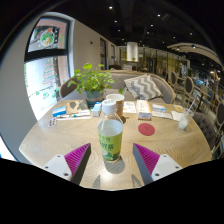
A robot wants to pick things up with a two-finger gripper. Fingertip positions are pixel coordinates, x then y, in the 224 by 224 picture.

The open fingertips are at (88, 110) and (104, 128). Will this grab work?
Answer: No

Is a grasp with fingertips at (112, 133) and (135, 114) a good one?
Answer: No

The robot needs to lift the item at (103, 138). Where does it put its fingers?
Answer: [[93, 117], [126, 114]]

